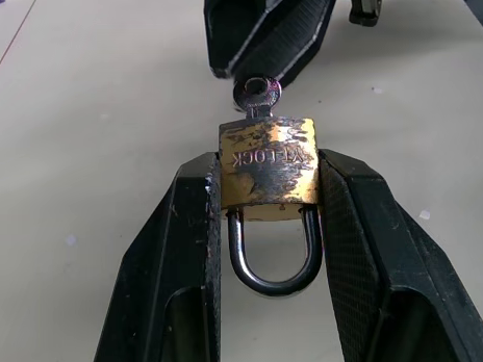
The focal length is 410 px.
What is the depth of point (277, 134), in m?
0.09
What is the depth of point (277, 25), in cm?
10.1
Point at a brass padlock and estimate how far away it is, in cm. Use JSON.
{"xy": [268, 154], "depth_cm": 9.1}
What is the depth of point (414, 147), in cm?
23.4
